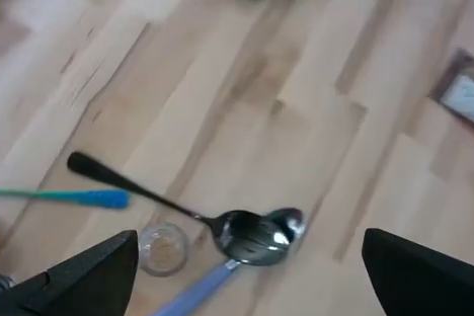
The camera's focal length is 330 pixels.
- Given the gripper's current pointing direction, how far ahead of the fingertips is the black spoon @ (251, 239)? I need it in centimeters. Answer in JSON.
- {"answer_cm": 15.1}
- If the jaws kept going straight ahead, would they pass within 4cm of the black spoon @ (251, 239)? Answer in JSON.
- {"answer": false}
